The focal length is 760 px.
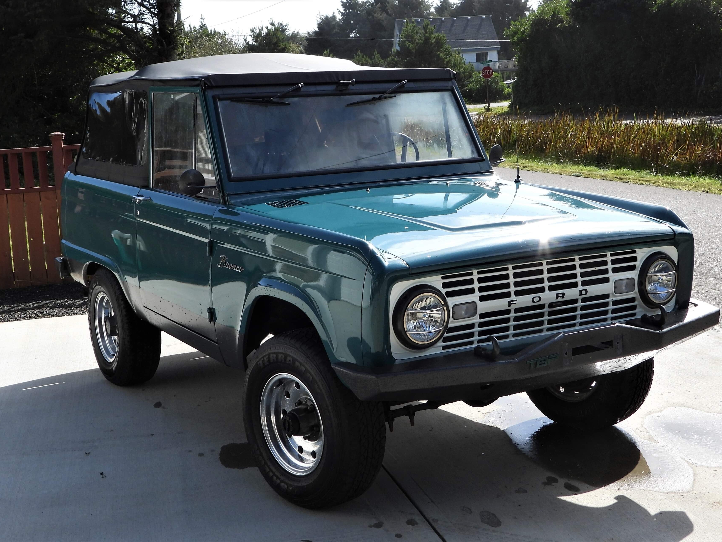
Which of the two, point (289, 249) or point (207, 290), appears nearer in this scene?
point (289, 249)

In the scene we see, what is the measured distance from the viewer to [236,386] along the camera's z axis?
204 inches

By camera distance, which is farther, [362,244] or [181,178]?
[181,178]

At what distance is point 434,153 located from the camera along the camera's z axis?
4531 millimetres

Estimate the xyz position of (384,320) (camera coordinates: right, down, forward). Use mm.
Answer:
(88, 186, 2867)

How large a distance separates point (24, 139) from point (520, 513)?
19.2 meters

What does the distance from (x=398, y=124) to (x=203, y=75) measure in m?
1.14

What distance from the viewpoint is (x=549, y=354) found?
9.83 ft

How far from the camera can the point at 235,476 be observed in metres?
3.84

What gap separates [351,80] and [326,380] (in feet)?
6.47

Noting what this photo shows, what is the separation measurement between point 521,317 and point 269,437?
1.31 m

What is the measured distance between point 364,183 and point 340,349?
56.9 inches

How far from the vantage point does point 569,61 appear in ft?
137

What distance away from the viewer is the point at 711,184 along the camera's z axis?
535 inches

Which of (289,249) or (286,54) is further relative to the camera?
(286,54)

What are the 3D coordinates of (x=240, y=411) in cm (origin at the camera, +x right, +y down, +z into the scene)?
(-75, 88, 471)

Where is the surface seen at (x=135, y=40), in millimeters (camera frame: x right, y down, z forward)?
(-5247, -5351, 17582)

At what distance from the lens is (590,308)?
3294 millimetres

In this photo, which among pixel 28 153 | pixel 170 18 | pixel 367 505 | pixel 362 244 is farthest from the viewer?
pixel 170 18

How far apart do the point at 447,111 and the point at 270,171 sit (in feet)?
4.27

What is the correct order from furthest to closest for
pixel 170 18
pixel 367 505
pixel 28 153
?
1. pixel 170 18
2. pixel 28 153
3. pixel 367 505

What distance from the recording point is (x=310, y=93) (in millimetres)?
4231

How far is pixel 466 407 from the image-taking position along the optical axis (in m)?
4.72
